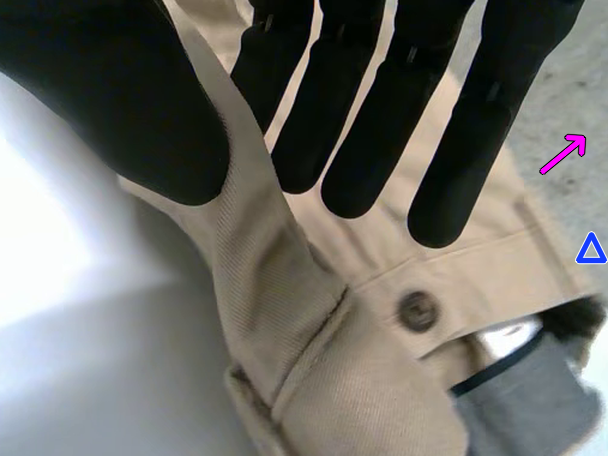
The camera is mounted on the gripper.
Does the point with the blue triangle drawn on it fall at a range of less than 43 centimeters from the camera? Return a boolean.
False

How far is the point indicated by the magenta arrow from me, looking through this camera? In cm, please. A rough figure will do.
Approximately 60 centimeters.

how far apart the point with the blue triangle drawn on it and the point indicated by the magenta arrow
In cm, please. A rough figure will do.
Approximately 14 centimeters.

